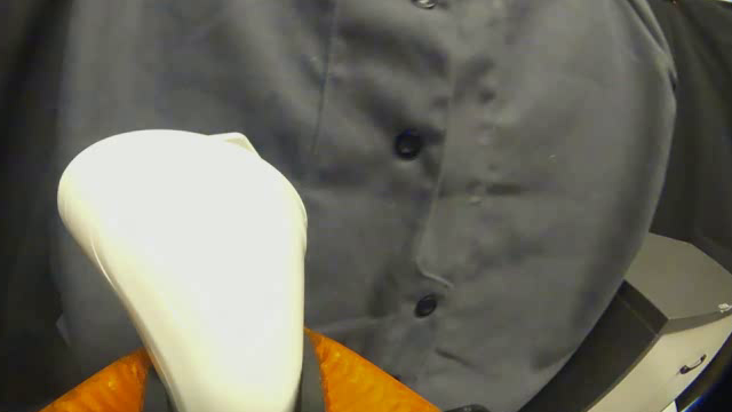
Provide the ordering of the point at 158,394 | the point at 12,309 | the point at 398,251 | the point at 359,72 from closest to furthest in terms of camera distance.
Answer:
1. the point at 158,394
2. the point at 359,72
3. the point at 398,251
4. the point at 12,309

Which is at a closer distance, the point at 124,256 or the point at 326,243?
the point at 124,256

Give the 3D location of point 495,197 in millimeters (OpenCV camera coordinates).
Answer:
(82, -5, 224)

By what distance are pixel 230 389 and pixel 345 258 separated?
0.12 metres

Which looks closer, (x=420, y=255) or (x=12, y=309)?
(x=420, y=255)

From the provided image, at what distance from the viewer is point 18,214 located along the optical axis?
0.50 metres

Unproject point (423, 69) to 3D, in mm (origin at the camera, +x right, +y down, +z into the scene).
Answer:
(36, -83, 193)

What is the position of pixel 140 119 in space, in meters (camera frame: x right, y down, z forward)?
(-0.113, -0.052, 0.162)

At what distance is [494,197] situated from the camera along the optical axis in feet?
0.73

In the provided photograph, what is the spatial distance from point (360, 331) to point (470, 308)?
0.08 metres

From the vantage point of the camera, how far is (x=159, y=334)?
92 millimetres

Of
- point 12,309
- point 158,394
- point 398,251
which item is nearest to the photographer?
point 158,394

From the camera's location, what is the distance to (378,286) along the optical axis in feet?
0.71

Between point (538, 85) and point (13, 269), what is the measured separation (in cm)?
88.4

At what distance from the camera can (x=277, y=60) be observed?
17.8cm

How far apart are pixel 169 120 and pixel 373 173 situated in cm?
11.2

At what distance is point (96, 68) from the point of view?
5.66 inches

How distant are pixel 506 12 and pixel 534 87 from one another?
0.06 metres

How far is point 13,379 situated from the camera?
1.491 feet

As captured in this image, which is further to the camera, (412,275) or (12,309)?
(12,309)

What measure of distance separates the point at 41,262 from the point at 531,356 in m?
0.89

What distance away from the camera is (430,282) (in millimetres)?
227

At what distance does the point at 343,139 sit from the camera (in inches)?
7.59
